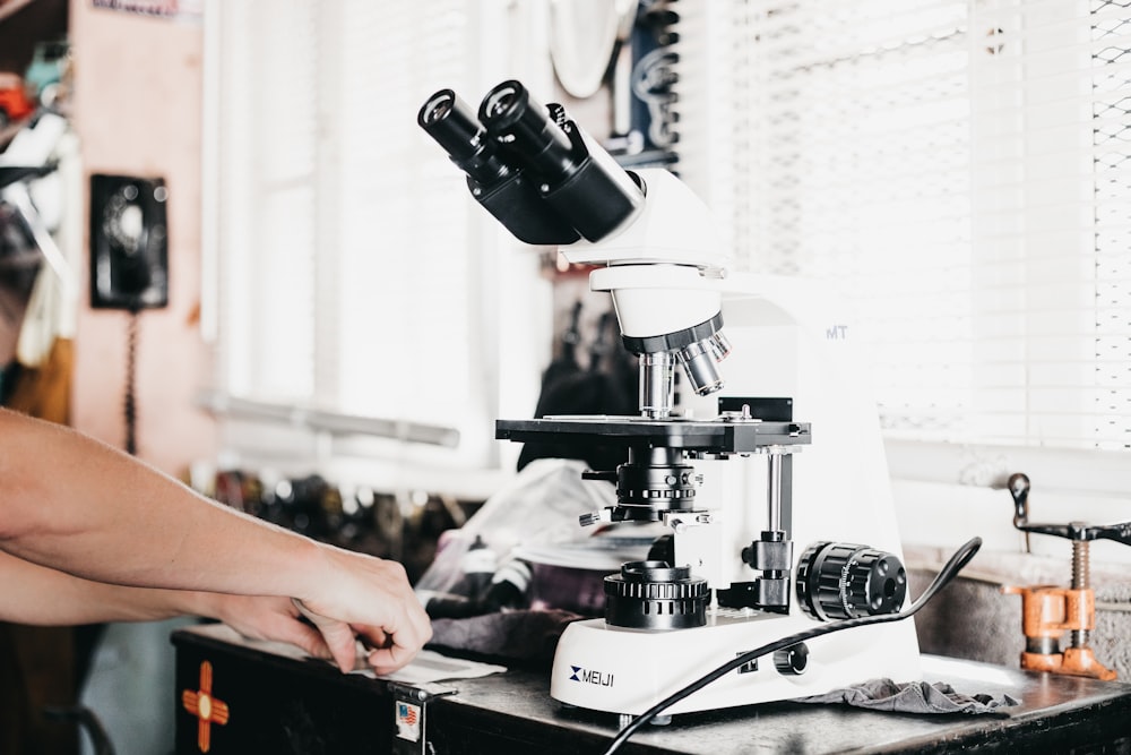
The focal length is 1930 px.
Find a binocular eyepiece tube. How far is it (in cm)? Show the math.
Position in the image: (533, 166)
Edges: (426, 101), (626, 225)
Apparent size = √((626 - 426)² + (225 - 101)²) = 235 px
Physical size ≈ 14.1 cm
Distance from the camera = focal length × physical size / apparent size = 1930 × 14.1 / 235 = 115.8 cm
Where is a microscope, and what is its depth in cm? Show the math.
Position in the image: (698, 438)
Edges: (512, 80), (816, 692)
Apparent size = √((816 - 512)² + (692 - 80)²) = 683 px
Physical size ≈ 42.5 cm
Distance from the camera = focal length × physical size / apparent size = 1930 × 42.5 / 683 = 120.1 cm
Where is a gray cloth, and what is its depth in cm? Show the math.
Position in the image: (912, 697)
Edges: (796, 700), (1018, 702)
Apparent size = √((1018 - 796)² + (702 - 700)²) = 222 px
Physical size ≈ 13.7 cm
Distance from the camera = focal length × physical size / apparent size = 1930 × 13.7 / 222 = 119.1 cm
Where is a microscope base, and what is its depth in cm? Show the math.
Position in the image: (709, 646)
Edges: (553, 670), (916, 653)
Apparent size = √((916 - 553)² + (670 - 653)²) = 363 px
Physical size ≈ 22.1 cm
Distance from the camera = focal length × physical size / apparent size = 1930 × 22.1 / 363 = 117.5 cm
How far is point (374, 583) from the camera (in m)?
1.243
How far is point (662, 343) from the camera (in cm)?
119.2
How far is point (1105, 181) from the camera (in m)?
1.426
